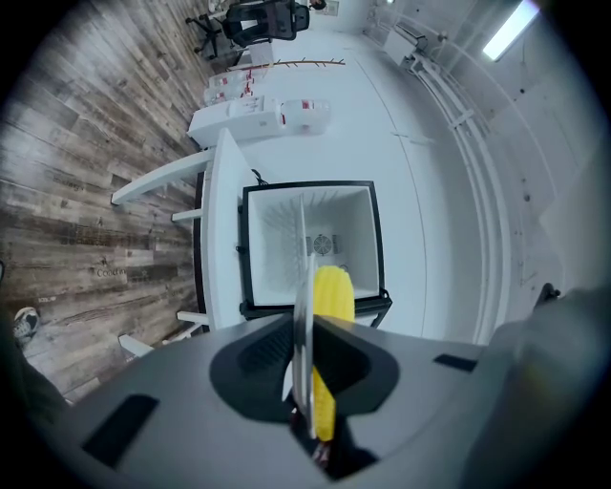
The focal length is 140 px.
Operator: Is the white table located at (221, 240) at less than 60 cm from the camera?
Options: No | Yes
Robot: Yes
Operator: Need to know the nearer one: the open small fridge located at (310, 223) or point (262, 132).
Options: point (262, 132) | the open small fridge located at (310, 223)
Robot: the open small fridge located at (310, 223)
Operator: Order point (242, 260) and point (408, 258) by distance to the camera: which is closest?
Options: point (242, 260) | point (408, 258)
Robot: point (242, 260)
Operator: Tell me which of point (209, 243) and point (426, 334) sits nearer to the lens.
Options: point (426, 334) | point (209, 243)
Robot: point (209, 243)
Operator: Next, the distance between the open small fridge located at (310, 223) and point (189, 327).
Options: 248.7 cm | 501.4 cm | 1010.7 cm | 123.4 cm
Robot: 123.4 cm
